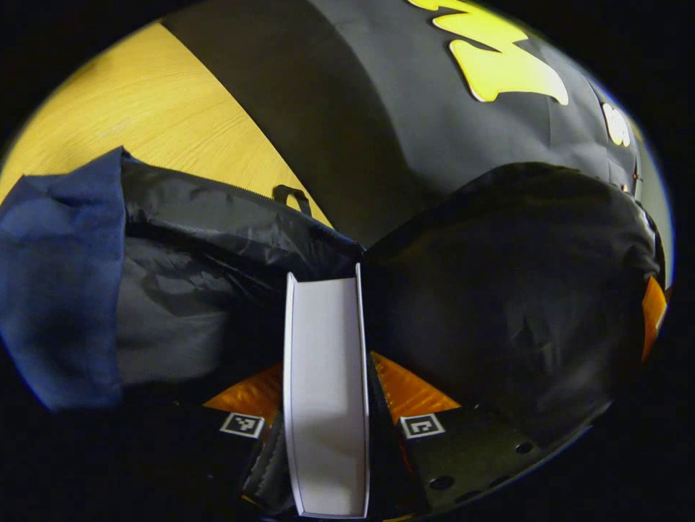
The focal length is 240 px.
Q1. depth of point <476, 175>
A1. 0.340 meters

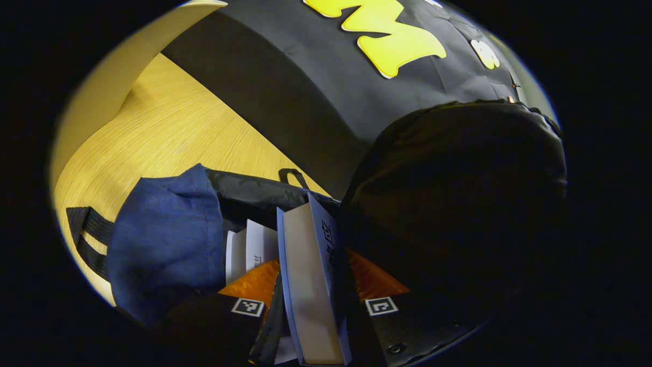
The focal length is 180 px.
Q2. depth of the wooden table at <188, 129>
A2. 0.192 meters

